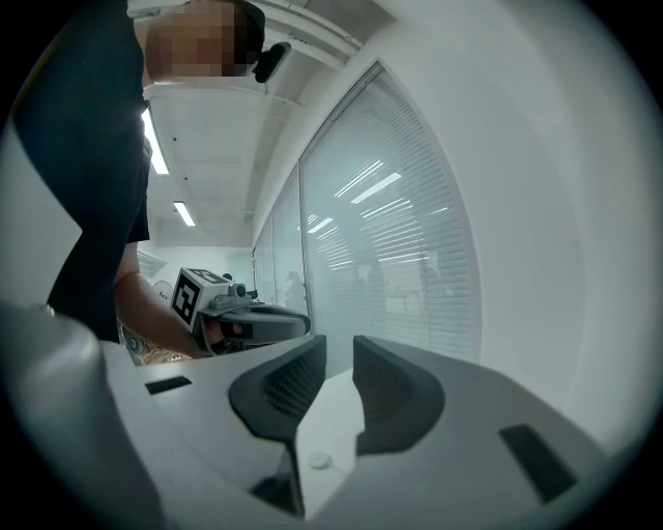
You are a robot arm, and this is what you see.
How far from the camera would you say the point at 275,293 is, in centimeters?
The depth is 196.2 centimeters.
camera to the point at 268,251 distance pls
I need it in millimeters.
That's 2266 millimeters.
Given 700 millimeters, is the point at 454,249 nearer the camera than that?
Yes.
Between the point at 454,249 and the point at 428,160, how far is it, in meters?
Around 0.311 meters.
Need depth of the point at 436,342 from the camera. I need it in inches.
16.5 inches, roughly.
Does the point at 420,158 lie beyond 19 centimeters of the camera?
Yes.
